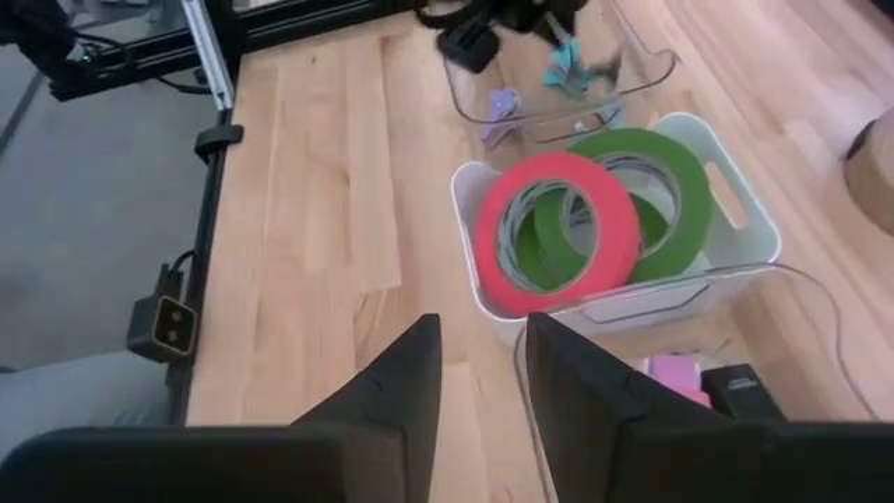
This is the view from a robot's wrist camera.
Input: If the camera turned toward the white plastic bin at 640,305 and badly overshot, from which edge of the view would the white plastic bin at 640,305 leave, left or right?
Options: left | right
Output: left
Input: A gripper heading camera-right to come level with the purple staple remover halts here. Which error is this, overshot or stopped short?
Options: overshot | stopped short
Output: stopped short
